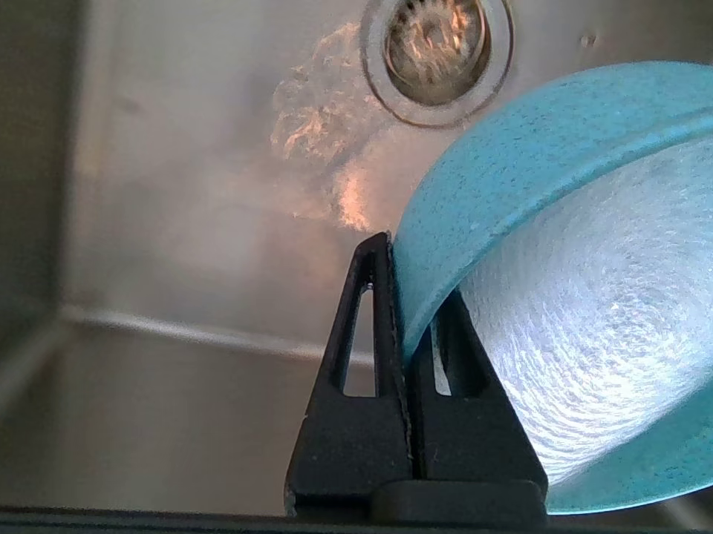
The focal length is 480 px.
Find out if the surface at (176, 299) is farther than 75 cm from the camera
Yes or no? no
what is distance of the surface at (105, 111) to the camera 33.3 cm
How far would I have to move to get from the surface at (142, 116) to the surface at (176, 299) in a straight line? 14.3 cm
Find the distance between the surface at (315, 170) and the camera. 37.9 cm
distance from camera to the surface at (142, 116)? 34.1 cm
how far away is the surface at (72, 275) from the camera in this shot 36.6 cm
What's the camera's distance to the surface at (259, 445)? 34.3 cm
